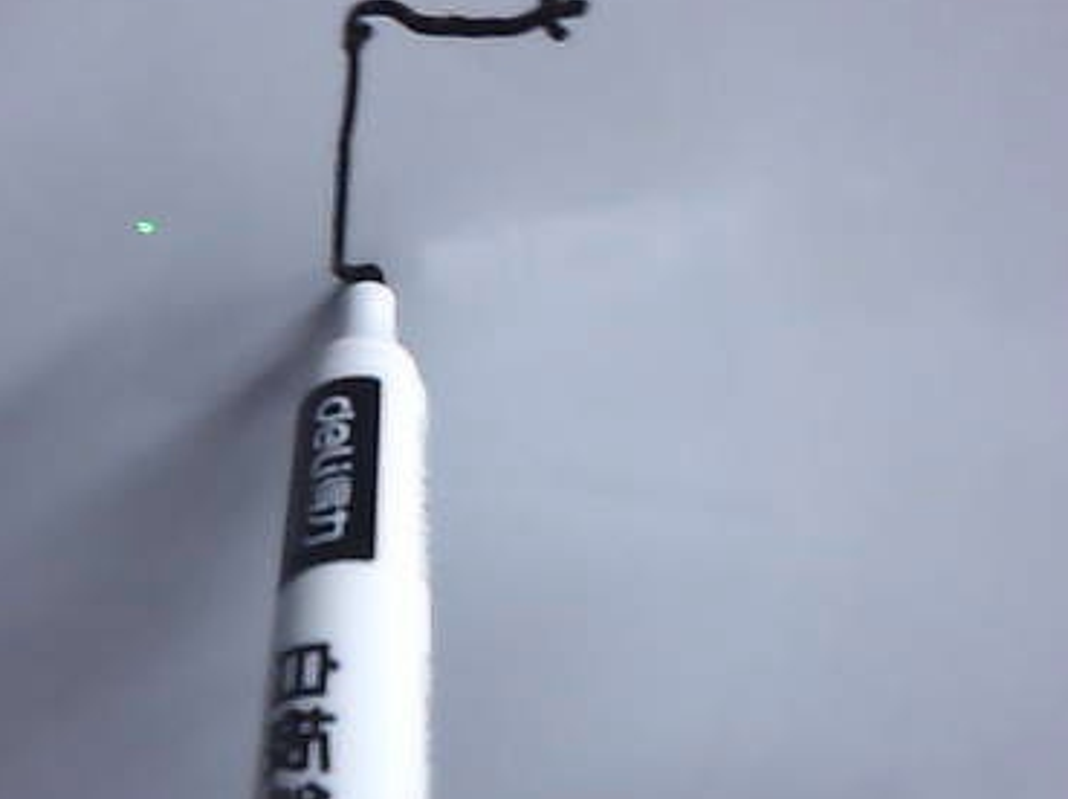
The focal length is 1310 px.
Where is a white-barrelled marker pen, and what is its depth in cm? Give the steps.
Location: (334, 704)
Edge pixels: (271, 705), (429, 725)
Size in the image = √((429 - 271)² + (725 - 705)²) = 159 px
Physical size ≈ 1.3 cm
Depth = focal length × physical size / size in the image = 1310 × 1.3 / 159 = 10.7 cm
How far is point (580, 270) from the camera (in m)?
0.152
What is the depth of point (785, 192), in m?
0.142
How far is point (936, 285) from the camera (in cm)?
14.3
